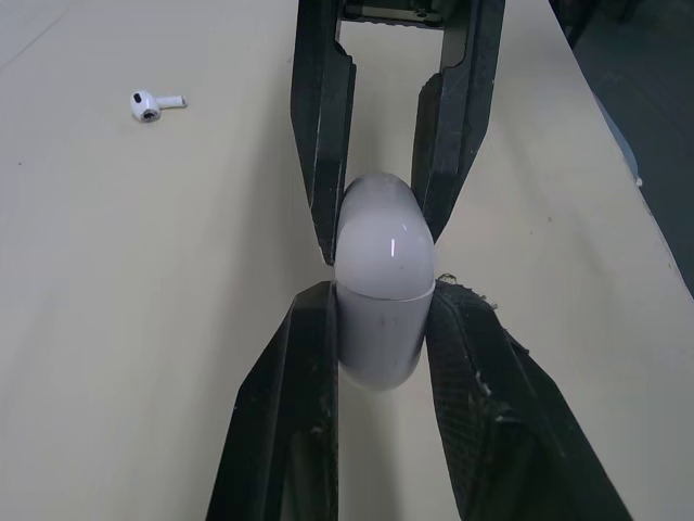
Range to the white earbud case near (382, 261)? 3.0 inches
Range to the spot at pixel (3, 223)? 7.9 inches
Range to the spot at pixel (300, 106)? 3.9 inches
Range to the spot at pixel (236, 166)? 9.0 inches
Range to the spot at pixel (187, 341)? 6.4 inches
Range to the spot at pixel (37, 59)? 11.8 inches
